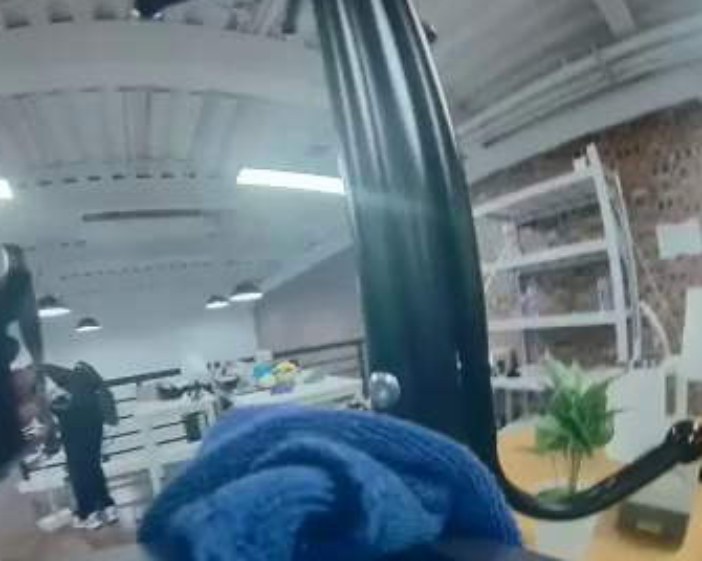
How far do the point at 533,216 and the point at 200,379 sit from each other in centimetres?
311.2

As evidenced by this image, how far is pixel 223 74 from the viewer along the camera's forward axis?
1692 millimetres

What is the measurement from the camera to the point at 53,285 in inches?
167.48

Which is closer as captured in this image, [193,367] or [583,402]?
[583,402]

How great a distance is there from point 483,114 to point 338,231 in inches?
108.36

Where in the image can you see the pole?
(397, 222)

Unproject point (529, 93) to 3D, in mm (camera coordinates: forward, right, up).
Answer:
(2081, 1272, 1420)

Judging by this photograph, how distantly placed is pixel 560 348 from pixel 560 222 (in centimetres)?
104.4

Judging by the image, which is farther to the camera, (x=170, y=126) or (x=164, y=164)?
(x=164, y=164)

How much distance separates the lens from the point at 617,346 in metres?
1.990

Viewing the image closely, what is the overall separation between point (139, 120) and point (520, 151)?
3158mm

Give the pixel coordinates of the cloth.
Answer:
[317, 515]

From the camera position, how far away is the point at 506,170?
280.3cm

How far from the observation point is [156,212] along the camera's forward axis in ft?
10.733

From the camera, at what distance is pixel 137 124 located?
2259mm

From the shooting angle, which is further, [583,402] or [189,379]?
[189,379]

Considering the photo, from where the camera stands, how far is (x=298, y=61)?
1937 mm

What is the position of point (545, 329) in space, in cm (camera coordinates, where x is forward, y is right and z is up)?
(247.3, 168.2, -36.3)

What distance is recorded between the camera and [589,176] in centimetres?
171.4
